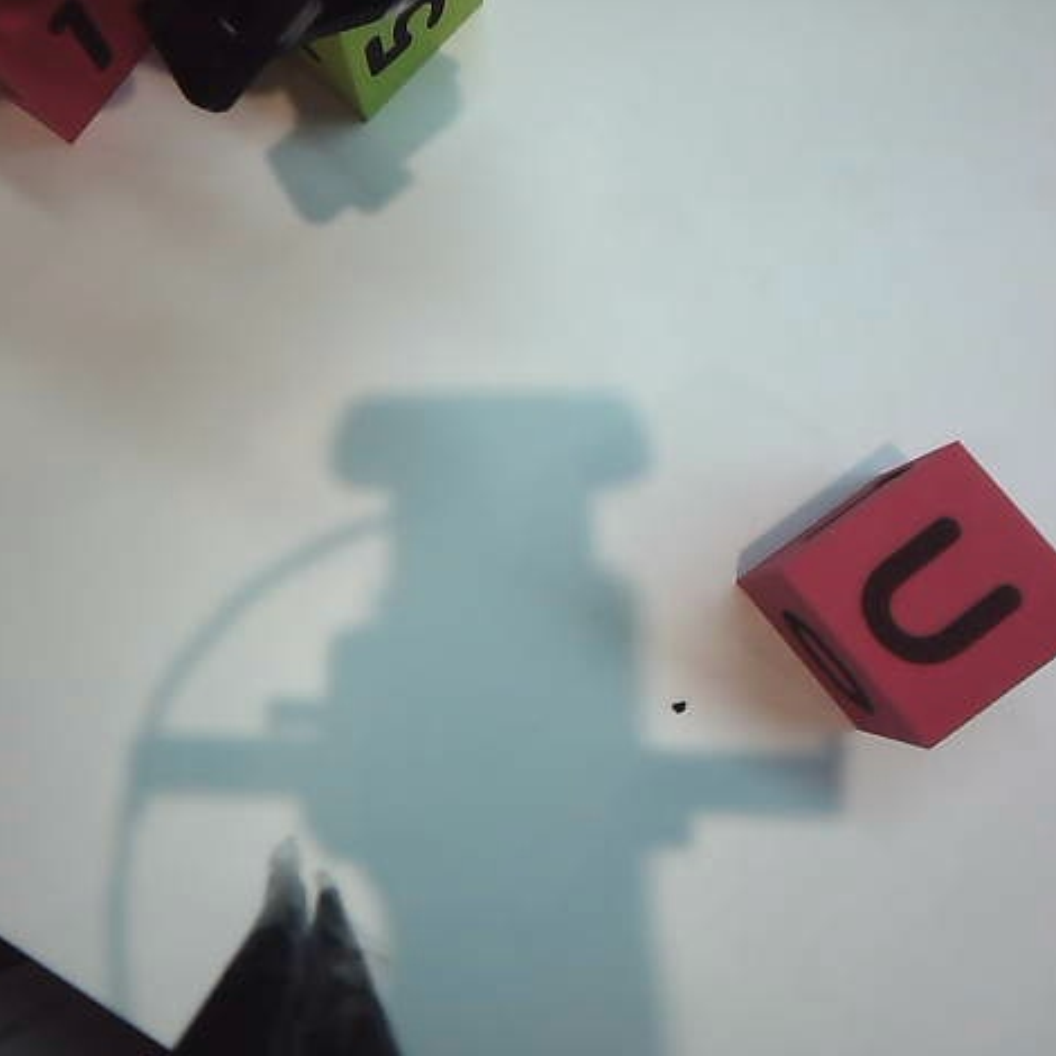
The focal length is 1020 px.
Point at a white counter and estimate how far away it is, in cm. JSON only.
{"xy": [73, 425], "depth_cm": 31.3}
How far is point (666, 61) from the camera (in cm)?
30.6
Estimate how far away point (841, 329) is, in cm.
29.0
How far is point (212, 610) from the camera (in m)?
0.301
